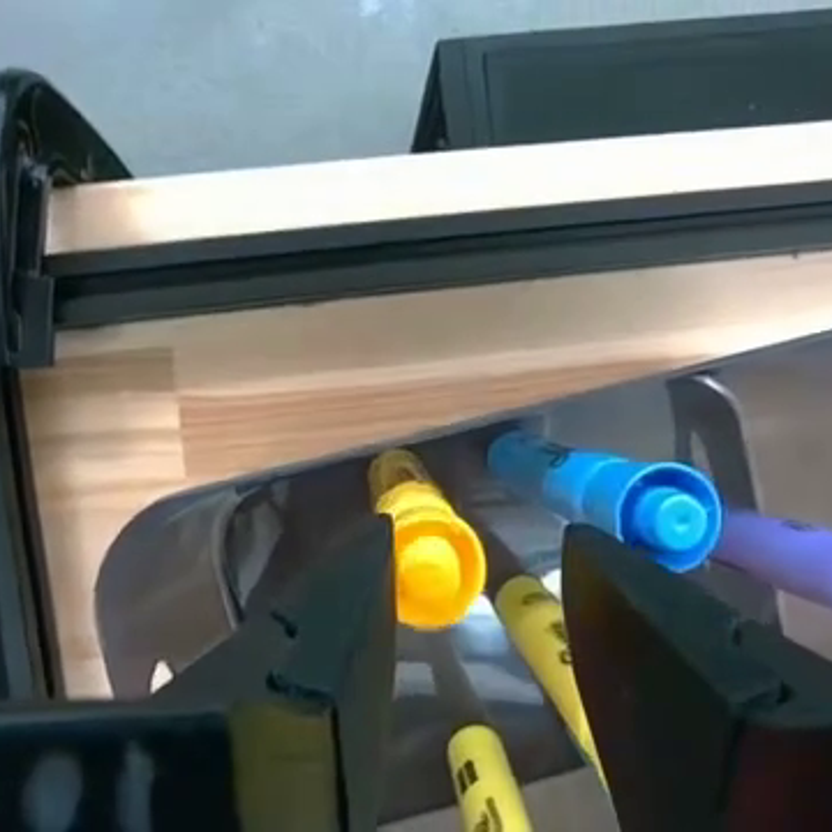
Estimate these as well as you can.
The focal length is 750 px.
Along the hand's own axes, what displacement gets it to the blue marker near [648, 500]? Report lengths in centimeters. Reply in plain English.
Your fingertips get to the blue marker near [648, 500] if you move the hand 2.7 cm right, 0.1 cm up and 1.5 cm forward.
How much approach distance remains between the fingertips and the yellow marker near [488, 789]? Report lengths in centimeters. Reply in plain English.
The approach-axis offset between the TCP and the yellow marker near [488, 789] is 6.5 cm.
What is the vertical displacement of the yellow marker near [488, 789] from the gripper axis in the gripper's own frame? Report lengths in centimeters. Reply in plain English.
In end-effector coordinates, the vertical delta from the gripper's pointing axis to the yellow marker near [488, 789] is 11.2 cm down.
